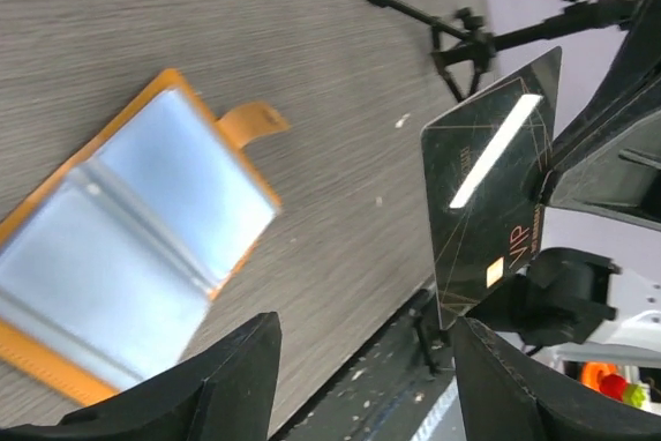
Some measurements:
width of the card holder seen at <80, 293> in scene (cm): 9.9
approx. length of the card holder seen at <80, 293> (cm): 18.4
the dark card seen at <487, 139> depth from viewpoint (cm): 13.7
